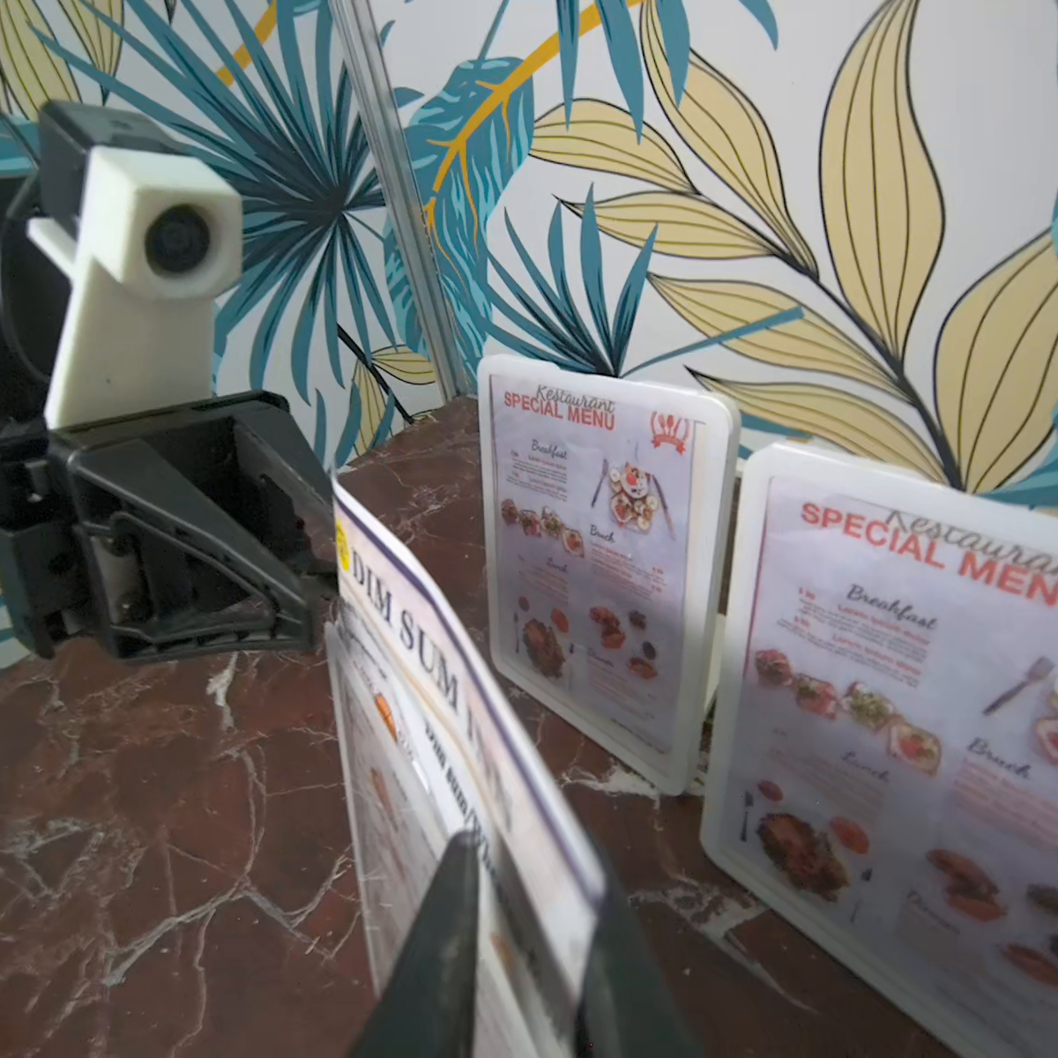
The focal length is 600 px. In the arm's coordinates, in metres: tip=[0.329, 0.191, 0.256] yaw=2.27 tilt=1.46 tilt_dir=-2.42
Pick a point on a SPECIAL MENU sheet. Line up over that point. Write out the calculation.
SPECIAL MENU sheet: at (607, 465)
Going straight down, the gripper lands at: (522, 860)
Offset right in the picture ≈ 0.034 m
Offset up in the picture ≈ 0.230 m
Picture right, in the arm's axes = (cos(yaw), sin(yaw)) = (cos(2.27), sin(2.27)) = (-0.644, 0.765)
Picture up, in the arm's axes = (-sin(yaw), cos(yaw)) = (-0.765, -0.644)
Move = offset right · picture right + offset up · picture up = 0.034 · (-0.644, 0.765) + 0.230 · (-0.765, -0.644) = (-0.198, -0.122) m
New position = tip + move = (0.329, 0.191) + (-0.198, -0.122) = (0.131, 0.069) m
Distance to move = √((-0.198)² + (-0.122)²) = 0.233 m
Lined up before moving (within 0.02 m)? 0.233 ≥ 0.02, so no
